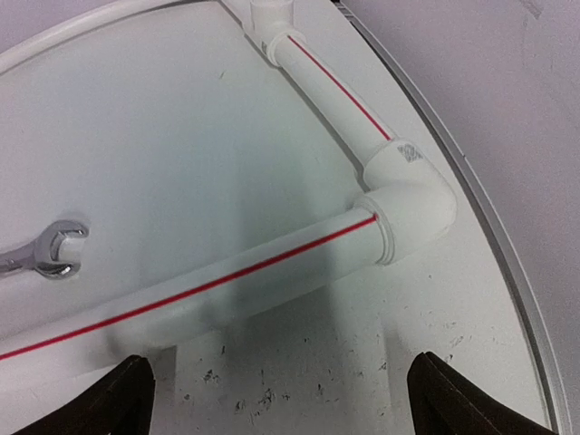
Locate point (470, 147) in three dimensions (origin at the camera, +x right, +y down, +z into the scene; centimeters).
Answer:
(13.5, -5.1, 19.4)

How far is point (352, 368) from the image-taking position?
0.387 ft

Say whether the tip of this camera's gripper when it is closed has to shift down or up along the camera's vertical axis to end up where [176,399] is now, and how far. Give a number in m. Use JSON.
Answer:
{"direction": "down", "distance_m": 0.023}

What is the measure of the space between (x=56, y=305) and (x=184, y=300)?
0.260 feet

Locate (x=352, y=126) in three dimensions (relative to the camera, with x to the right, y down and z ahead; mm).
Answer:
(39, -51, 167)

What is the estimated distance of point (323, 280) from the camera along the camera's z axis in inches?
5.03

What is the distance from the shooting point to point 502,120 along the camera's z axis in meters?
0.163

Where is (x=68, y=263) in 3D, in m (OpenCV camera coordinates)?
(-0.113, 0.024, 0.136)

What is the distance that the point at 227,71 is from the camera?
226mm

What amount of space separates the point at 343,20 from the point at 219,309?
1.028 ft

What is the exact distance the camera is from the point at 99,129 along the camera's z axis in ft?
0.627

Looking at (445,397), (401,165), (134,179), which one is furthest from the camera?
(134,179)

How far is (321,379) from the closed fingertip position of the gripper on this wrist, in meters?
0.031

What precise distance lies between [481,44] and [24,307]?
0.325 metres

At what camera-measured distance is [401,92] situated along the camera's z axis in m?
0.208

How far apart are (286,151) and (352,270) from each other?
8.3 centimetres

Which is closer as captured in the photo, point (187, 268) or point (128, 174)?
point (187, 268)

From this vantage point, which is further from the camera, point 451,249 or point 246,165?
point 246,165

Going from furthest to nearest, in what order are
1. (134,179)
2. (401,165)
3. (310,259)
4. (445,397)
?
(134,179) → (401,165) → (310,259) → (445,397)

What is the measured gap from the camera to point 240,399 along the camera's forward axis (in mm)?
110

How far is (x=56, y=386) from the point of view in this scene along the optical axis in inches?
4.03

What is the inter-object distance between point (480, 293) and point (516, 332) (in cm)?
3.1

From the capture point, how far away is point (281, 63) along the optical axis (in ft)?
0.704

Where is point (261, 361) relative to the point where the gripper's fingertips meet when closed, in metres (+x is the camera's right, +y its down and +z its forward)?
(-0.009, 0.007, 0.026)

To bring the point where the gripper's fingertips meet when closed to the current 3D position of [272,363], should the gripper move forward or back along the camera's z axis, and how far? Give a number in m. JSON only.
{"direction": "forward", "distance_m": 0.026}

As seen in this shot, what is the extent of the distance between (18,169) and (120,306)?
16.1 cm

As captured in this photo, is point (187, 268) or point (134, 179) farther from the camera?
point (134, 179)
